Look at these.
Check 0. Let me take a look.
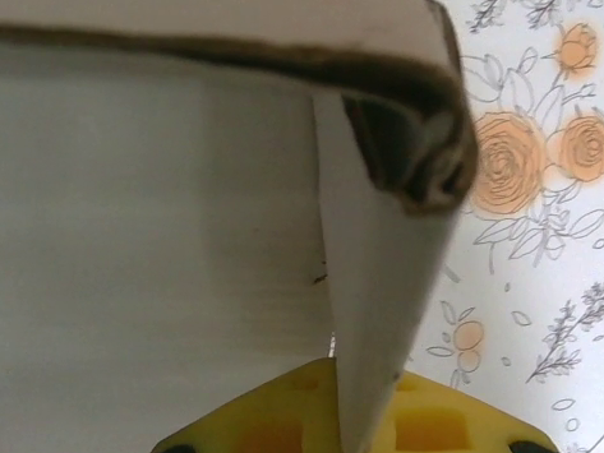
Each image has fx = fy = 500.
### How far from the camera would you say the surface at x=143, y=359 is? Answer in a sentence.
Judging by eye, the surface at x=143, y=359 is 135 mm from the camera.

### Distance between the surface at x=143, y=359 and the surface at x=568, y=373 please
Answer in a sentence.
In the real scene, the surface at x=143, y=359 and the surface at x=568, y=373 are separated by 167 mm, point to point.

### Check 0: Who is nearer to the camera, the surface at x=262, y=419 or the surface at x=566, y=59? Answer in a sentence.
Comparing the surface at x=262, y=419 and the surface at x=566, y=59, the smaller distance from the camera belongs to the surface at x=262, y=419.

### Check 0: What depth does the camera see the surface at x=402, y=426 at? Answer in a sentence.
The surface at x=402, y=426 appears at a camera distance of 72 mm.

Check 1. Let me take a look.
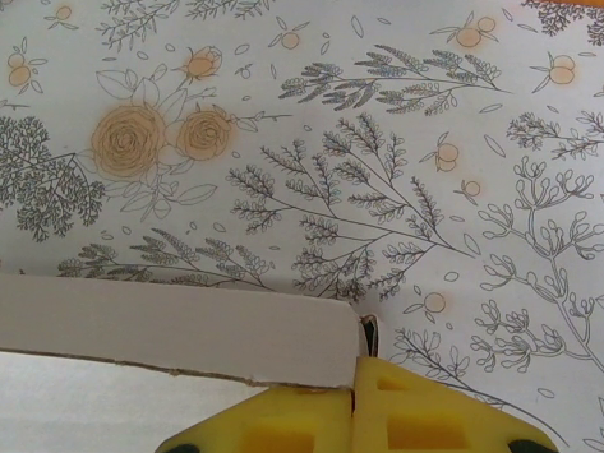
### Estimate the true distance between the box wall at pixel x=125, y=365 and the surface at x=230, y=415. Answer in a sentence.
The distance separating the box wall at pixel x=125, y=365 and the surface at x=230, y=415 is roughly 34 mm.

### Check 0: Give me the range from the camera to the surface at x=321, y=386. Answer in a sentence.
The camera sees the surface at x=321, y=386 at a depth of 82 mm.

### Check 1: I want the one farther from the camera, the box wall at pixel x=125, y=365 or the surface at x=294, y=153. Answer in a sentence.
Comparing how far the box wall at pixel x=125, y=365 and the surface at x=294, y=153 are from the camera, the farther is the surface at x=294, y=153.

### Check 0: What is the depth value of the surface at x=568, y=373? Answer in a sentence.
Seen from the camera, the surface at x=568, y=373 lies at a depth of 200 mm.

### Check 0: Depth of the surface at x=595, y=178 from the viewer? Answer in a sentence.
The depth of the surface at x=595, y=178 is 192 mm.

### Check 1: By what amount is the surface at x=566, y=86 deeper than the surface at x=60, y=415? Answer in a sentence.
From the viewpoint, the surface at x=566, y=86 is farther than the surface at x=60, y=415 by approximately 115 mm.

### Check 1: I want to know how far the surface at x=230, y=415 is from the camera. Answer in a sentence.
The surface at x=230, y=415 appears at a camera distance of 74 mm.

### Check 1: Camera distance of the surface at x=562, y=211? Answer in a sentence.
The surface at x=562, y=211 has a depth from the camera of 214 mm.

